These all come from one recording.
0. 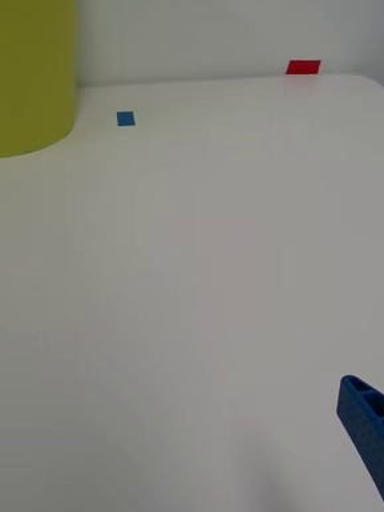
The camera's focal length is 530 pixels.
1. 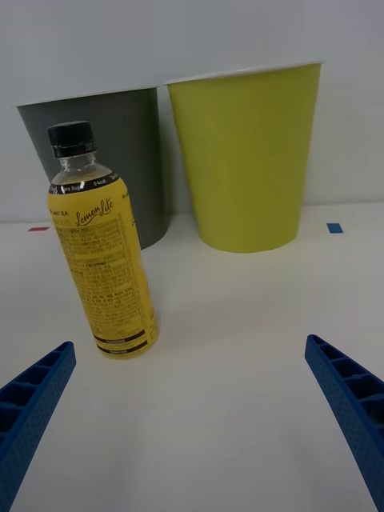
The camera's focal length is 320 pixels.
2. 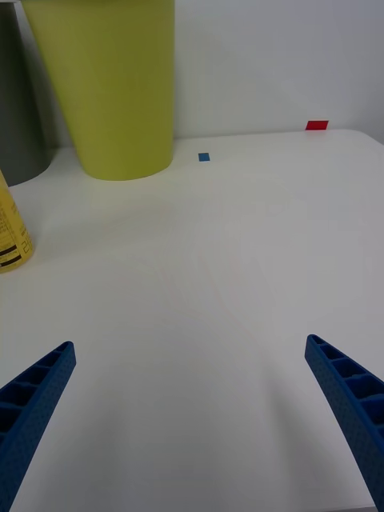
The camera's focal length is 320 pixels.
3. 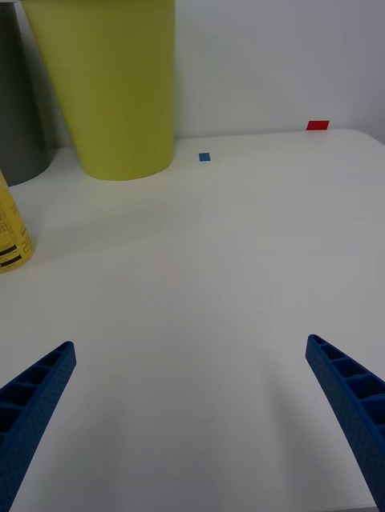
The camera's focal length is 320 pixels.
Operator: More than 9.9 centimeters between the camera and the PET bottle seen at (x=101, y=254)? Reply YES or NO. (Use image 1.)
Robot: YES
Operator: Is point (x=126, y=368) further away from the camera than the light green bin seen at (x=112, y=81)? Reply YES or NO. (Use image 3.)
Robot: NO
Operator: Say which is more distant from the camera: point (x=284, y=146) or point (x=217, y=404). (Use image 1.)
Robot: point (x=284, y=146)
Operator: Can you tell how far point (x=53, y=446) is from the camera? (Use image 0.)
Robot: 26.0 centimeters
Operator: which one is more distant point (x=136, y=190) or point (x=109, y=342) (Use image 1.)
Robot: point (x=136, y=190)
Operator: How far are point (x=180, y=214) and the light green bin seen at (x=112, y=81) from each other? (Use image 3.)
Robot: 19.1 centimeters
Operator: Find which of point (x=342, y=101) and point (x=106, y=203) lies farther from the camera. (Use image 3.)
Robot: point (x=342, y=101)
